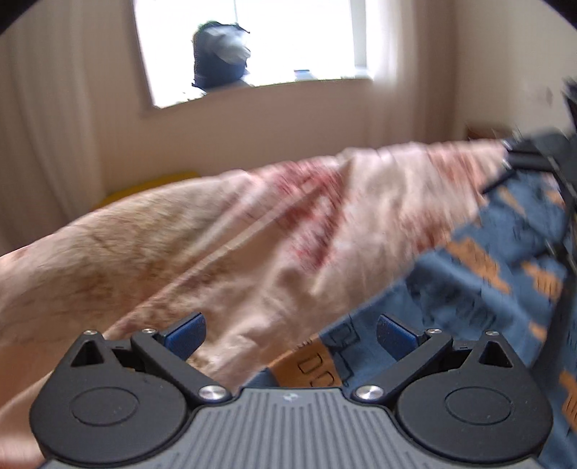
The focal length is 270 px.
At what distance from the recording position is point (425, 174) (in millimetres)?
326

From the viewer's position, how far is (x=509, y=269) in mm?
213

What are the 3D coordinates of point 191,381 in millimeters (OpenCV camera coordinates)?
(-28, 36, 64)

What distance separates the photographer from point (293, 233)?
249 millimetres

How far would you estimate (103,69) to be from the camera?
33.13 inches

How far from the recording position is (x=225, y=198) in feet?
0.927

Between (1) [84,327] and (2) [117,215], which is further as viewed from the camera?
(2) [117,215]

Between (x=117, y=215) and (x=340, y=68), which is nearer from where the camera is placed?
(x=117, y=215)

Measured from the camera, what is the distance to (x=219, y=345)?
184mm

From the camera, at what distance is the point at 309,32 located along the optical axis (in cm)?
141.3

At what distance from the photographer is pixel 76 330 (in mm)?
168

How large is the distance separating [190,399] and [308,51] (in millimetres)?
2060

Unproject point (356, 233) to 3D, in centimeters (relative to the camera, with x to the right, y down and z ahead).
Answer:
(6.0, -1.5, 24.6)

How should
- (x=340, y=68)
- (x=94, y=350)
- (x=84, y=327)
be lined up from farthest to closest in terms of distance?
(x=340, y=68) > (x=84, y=327) > (x=94, y=350)

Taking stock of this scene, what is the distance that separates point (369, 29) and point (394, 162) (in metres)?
1.451

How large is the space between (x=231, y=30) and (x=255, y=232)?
1424mm

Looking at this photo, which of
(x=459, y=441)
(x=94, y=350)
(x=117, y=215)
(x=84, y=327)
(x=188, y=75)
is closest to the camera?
(x=459, y=441)

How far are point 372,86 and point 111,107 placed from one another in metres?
1.468

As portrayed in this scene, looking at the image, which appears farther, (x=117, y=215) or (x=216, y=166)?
(x=216, y=166)

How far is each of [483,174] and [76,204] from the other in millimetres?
1706

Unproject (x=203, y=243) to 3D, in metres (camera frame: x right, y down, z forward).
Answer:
(-0.082, -0.007, 0.239)

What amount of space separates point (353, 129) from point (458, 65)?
86.6cm

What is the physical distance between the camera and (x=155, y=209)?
0.252 metres
